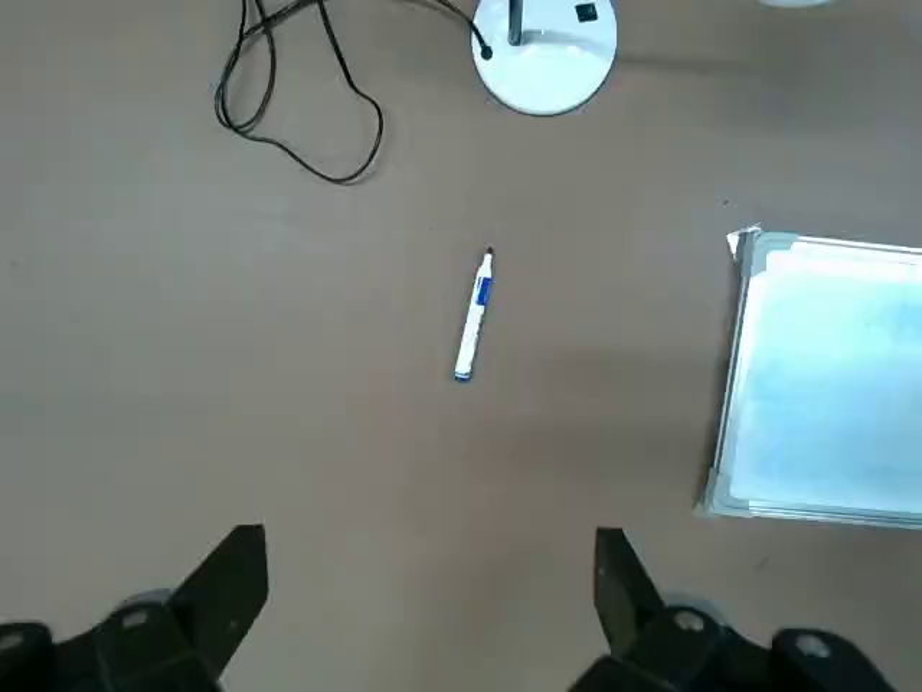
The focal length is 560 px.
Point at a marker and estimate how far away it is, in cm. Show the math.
Position in the image: (474, 317)
Edge pixels: (460, 381), (490, 248)
Apparent size = sqrt((490 - 460)^2 + (381 - 248)^2) = 136 px
Actual size ≈ 13.6 cm
Distance = focal length * actual size / apparent size = 560 * 13.6 / 136 = 56.0 cm
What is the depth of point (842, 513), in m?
0.590
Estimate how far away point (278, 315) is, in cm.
56.2
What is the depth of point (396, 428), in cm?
57.8
